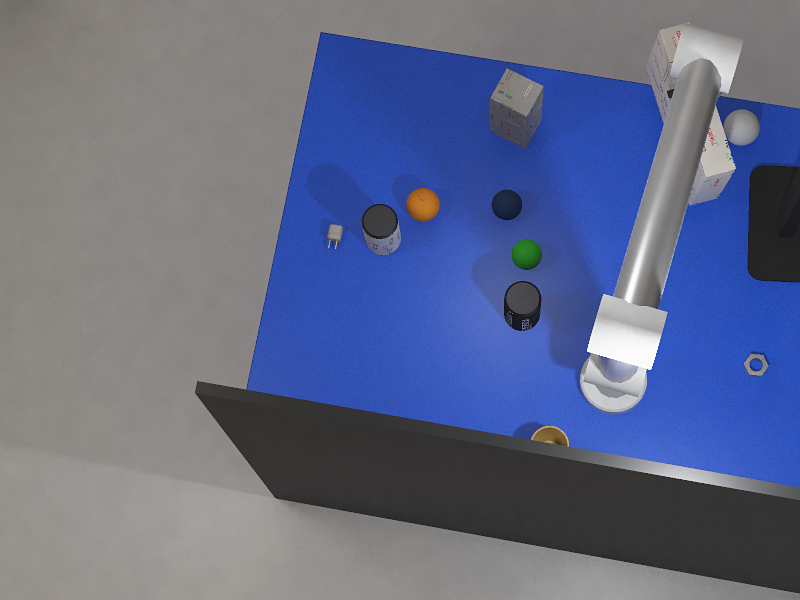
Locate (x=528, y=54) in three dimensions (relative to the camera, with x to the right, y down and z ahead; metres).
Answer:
(0.296, -0.566, 4.616)

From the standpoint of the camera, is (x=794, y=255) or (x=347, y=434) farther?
(x=794, y=255)

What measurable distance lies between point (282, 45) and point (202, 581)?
1248 mm

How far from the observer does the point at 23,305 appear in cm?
453.1

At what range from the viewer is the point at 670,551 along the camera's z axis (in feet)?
13.201

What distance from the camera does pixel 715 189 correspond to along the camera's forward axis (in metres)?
3.580

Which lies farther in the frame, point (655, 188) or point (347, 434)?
point (347, 434)

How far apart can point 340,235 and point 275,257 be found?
0.423 feet

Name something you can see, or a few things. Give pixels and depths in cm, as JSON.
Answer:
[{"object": "ball", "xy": [741, 127], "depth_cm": 367.7}, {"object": "nut", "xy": [758, 359], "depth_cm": 362.5}]

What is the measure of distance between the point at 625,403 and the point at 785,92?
1265 millimetres

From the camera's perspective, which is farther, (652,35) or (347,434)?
(652,35)

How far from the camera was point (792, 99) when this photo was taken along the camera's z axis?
4.561 metres

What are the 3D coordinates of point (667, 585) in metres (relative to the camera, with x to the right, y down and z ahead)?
(0.576, 0.615, 4.315)

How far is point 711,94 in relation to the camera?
3.193 meters

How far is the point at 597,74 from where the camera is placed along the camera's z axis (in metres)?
4.597

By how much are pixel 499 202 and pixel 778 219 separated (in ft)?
1.692

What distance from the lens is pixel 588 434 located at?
3621 mm

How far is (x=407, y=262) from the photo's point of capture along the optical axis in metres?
3.713
